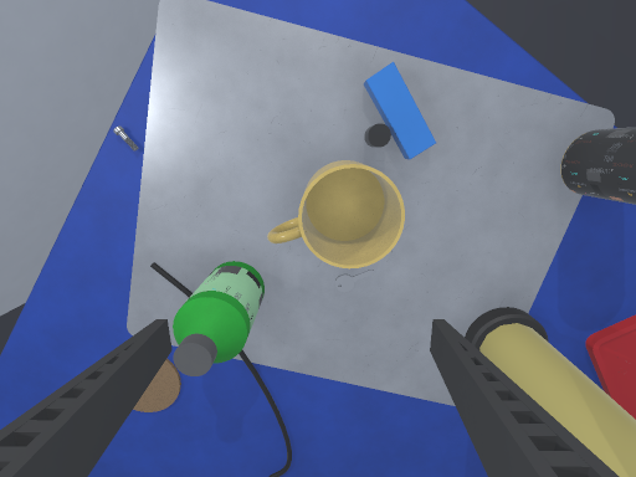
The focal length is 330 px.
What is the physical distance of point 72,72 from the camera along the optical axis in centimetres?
62.8

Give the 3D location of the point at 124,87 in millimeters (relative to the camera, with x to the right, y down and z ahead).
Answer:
(-462, -361, 793)

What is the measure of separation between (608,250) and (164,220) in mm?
495

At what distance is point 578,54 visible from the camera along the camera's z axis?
104.9cm

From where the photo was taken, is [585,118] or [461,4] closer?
[461,4]

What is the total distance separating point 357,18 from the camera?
31.2 cm

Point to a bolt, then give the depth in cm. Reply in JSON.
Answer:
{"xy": [126, 138], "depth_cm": 33.7}

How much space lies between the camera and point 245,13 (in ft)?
1.024

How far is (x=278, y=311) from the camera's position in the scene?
39.4 cm

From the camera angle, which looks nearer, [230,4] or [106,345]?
[230,4]

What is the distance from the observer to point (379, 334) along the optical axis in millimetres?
401

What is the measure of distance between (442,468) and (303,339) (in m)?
0.275

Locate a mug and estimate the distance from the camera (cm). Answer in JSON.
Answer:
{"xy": [347, 215], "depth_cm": 35.8}

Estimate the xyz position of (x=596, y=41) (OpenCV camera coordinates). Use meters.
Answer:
(0.874, -0.617, 1.039)

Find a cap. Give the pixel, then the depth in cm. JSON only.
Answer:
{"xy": [378, 136], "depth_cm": 31.3}

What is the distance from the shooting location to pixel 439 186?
35.3 centimetres

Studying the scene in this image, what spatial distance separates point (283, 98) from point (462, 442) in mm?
485

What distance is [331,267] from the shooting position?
0.379 meters

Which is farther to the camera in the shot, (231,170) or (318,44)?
(231,170)

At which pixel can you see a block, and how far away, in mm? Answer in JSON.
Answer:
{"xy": [399, 111], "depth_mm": 313}

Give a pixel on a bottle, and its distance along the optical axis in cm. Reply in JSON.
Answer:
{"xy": [218, 318], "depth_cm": 27.8}

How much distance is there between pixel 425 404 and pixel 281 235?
1.004ft
